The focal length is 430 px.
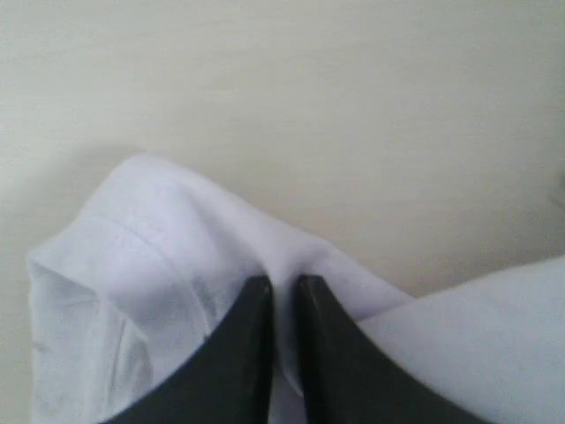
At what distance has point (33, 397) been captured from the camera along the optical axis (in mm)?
129

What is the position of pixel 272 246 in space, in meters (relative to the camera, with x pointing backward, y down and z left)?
(-0.120, 0.015, 0.002)

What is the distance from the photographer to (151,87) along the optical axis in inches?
5.04

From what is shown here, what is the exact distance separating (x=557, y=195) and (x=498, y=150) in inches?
0.88

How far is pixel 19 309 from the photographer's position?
13.1 centimetres

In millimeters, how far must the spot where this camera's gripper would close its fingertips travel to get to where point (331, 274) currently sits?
16

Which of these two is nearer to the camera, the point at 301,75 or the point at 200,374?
the point at 200,374

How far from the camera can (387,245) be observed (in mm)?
137

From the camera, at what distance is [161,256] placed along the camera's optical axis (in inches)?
4.73

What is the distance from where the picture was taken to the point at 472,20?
134mm

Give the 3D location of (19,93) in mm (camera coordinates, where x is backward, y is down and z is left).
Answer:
(-126, -28, 75)

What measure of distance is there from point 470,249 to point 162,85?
0.347ft

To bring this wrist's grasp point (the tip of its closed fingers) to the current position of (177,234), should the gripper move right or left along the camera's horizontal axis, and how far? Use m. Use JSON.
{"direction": "left", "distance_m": 0.030}

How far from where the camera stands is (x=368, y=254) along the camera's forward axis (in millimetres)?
137

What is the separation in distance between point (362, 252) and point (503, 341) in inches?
1.76

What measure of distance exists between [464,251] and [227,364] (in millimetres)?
90

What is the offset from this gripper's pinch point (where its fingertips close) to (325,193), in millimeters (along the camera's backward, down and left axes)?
(-16, -31, -12)

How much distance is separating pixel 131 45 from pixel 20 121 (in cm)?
3.9

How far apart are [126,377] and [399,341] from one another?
3.00 inches

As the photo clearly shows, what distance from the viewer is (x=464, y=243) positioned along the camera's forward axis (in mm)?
135

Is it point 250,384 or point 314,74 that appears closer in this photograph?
point 250,384

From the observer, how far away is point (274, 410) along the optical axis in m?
0.12

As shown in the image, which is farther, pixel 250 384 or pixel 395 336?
pixel 395 336

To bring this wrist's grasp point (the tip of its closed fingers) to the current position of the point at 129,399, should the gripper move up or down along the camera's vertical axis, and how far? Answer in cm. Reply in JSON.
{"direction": "down", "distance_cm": 2.5}

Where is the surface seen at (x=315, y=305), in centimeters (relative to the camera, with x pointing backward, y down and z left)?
(-9.7, 2.5, -0.8)
